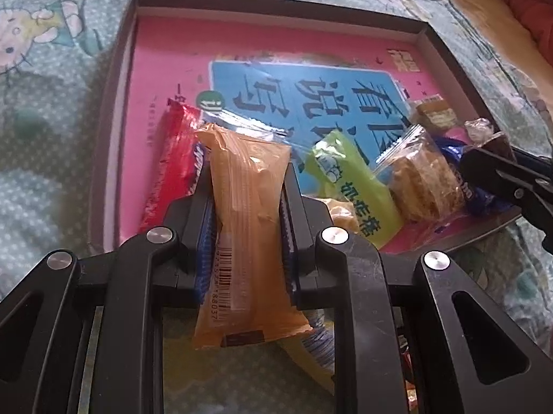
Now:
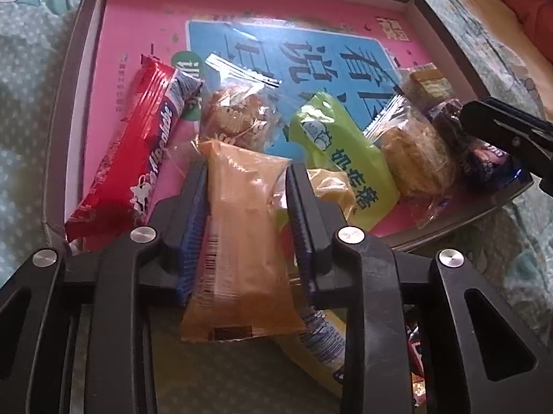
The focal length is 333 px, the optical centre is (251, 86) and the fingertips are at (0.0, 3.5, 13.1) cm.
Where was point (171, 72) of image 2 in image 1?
[198, 113]
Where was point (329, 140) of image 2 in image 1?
[339, 174]
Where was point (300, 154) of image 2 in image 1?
[313, 185]
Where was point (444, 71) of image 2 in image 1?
[451, 101]
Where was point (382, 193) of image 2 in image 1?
[385, 223]
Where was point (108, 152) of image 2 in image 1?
[152, 189]
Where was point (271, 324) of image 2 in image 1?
[279, 330]
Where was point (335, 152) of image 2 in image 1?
[345, 185]
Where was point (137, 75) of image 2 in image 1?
[167, 115]
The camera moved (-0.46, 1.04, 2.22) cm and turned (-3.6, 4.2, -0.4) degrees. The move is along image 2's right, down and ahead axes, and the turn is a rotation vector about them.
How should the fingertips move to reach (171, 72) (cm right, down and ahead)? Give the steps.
In image 1: (198, 113)
Lens distortion: small
With the camera's turn undone = (198, 113) rotated by (3.6, -4.2, 0.4) degrees = (173, 92)
Shift in y = 92 − 72 = 20 px
Pixels from centre = 92 − 86 = 6 px
Depth = (focal length × move down − pixels from centre × move ahead) / shift = (333 × 1.04 − 6 × 2.22) / 20 = (346.32 − 13.32) / 20 = 333 / 20 = 16.6 cm
Right of the camera = (x − centre x) × depth / focal length = (171 − 251) × 16.6 / 333 = -4.0 cm
Down from the camera = (y − centre y) × depth / focal length = (72 − 86) × 16.6 / 333 = -0.7 cm
From the fingertips = (right, down, depth) − fingertips = (-4.0, -0.7, 16.6) − (0.0, 3.5, 13.1) = (-4.0, -4.2, 3.5) cm
Between the fingers? no
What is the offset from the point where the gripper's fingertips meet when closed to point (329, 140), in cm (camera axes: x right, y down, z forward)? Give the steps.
In image 1: (339, 174)
Lens distortion: too large to triangulate
Depth by eye ≈ 16.9 cm
Right of the camera ≈ 4.1 cm
Down from the camera ≈ 2.8 cm
From the fingertips = (right, down, depth) − fingertips = (4.1, 2.8, 16.9) − (0.0, 3.5, 13.1) = (4.1, -0.7, 3.8) cm
Between the fingers? no
